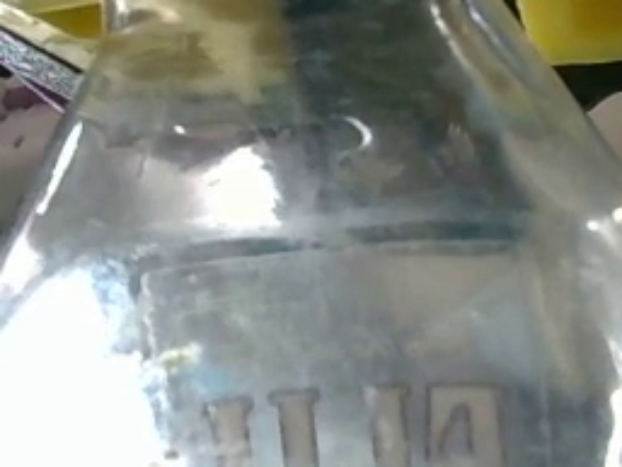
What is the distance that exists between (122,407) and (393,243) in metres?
0.01

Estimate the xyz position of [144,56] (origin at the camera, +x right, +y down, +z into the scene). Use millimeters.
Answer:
(-10, -10, 56)

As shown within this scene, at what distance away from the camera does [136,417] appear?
0.05m

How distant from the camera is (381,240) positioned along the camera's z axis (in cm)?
4.7

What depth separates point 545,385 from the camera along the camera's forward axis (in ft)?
0.15

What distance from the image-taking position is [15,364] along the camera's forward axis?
0.05 metres

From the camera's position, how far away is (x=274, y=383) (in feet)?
0.15

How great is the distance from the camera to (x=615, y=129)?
71.8 cm

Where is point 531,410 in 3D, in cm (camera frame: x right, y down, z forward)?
(1.0, 0.8, 4.4)

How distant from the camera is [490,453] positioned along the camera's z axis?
4.3 centimetres

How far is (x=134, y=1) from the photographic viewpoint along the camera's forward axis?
56mm

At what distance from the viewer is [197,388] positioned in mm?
46

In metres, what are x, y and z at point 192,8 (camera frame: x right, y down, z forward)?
(-0.007, -0.013, 0.055)
